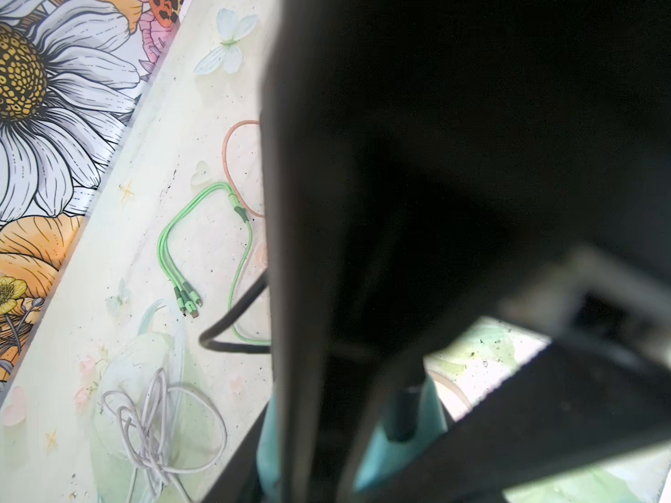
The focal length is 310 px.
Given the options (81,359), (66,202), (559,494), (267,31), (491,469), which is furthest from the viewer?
(66,202)

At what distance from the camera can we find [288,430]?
0.065m

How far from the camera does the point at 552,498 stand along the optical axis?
0.235m

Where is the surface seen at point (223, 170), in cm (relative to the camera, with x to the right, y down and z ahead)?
(-14.6, -10.1, 41.1)

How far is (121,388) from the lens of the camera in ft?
1.358

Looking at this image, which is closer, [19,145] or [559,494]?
[559,494]

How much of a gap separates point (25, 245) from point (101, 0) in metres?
0.350

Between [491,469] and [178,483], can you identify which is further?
[178,483]

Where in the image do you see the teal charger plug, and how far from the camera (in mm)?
(431, 415), 67 mm

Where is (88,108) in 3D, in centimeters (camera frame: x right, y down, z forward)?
(-36.8, -20.1, 47.7)

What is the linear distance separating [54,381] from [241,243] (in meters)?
0.343

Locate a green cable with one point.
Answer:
(165, 243)

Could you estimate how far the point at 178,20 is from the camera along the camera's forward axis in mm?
521

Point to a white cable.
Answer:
(155,428)

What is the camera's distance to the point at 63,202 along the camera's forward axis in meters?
0.498

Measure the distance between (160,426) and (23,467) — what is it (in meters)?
0.244

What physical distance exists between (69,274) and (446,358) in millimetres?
543

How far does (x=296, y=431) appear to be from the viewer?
0.065 metres

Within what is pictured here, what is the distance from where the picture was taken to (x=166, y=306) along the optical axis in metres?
0.408

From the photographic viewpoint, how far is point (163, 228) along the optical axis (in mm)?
426
